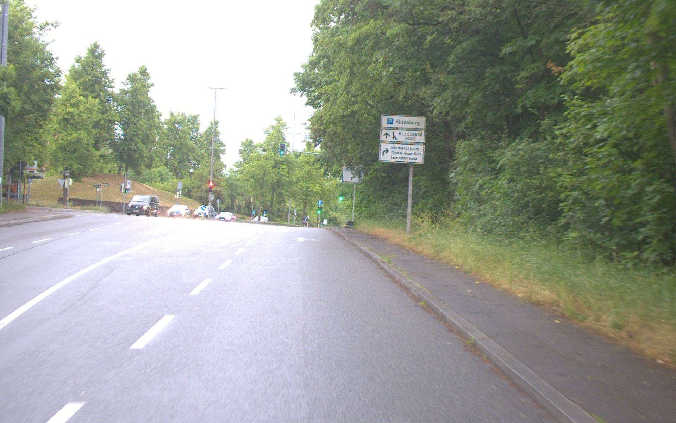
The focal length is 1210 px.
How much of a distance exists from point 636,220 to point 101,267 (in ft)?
32.6

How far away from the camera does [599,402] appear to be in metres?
8.25

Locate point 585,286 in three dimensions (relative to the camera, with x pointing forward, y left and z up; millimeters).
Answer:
(13955, -2888, -903)

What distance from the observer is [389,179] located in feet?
197

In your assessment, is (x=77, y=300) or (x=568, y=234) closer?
(x=77, y=300)

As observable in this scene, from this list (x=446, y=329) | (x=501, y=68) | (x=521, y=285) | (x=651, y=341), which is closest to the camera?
(x=651, y=341)

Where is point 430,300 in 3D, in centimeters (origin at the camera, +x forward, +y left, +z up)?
(1683, -132, -129)

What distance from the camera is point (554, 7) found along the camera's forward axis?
25.4 m

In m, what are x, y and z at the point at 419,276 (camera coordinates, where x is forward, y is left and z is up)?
(20.02, -1.38, -1.14)

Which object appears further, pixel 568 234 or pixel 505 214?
pixel 505 214

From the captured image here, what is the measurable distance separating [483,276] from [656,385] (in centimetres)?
1113

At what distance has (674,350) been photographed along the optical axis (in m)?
10.1

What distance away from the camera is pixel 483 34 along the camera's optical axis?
94.6 ft

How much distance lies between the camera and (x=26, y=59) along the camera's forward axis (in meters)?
64.2

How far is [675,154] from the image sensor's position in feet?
55.4

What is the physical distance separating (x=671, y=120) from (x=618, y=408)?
9.61 meters

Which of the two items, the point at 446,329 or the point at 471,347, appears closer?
the point at 471,347

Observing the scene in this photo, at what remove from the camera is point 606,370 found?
9.69 metres

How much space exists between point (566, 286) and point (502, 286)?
9.47 ft

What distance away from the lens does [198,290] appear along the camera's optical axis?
702 inches

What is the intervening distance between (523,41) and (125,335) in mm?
18205

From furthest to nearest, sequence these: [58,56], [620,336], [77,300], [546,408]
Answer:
[58,56], [77,300], [620,336], [546,408]

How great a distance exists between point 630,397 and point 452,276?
11644mm
